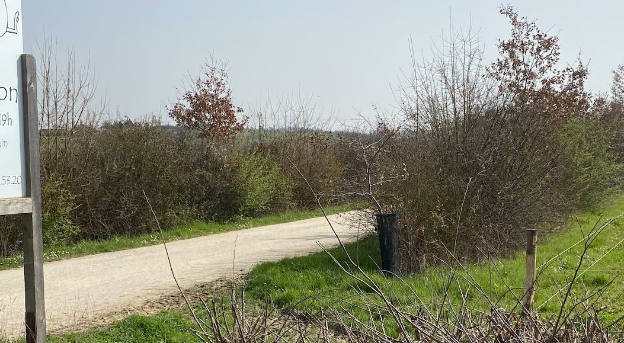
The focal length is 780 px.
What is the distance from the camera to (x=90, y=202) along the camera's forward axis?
55.6 feet

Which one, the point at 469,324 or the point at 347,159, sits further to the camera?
the point at 347,159

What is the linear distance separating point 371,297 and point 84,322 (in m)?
3.08

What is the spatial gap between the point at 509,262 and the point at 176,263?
541 cm

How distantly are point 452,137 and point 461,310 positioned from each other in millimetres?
9770

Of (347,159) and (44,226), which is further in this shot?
(347,159)

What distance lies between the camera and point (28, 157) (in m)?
5.52

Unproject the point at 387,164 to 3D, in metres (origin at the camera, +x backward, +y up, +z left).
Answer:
(-12.35, 0.11, -1.20)

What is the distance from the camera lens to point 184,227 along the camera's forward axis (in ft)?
62.1

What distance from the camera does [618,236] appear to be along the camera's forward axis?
621 inches

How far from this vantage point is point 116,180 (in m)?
17.7

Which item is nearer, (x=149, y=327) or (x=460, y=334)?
(x=460, y=334)

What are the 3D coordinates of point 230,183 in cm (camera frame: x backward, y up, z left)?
(-2129, -33, 220)

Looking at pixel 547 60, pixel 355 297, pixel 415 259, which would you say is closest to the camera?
pixel 355 297

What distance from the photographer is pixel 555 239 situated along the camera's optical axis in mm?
14460

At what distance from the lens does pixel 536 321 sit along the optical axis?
225 centimetres

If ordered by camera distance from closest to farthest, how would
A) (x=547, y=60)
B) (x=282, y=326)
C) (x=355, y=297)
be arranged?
1. (x=282, y=326)
2. (x=355, y=297)
3. (x=547, y=60)

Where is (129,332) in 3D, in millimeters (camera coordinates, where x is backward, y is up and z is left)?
(-7692, -1582, 1794)

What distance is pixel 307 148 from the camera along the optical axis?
2560 centimetres

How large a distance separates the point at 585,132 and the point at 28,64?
18.7 metres

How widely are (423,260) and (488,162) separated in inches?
181

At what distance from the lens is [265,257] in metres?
13.1

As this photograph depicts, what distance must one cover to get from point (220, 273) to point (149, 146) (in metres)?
7.65
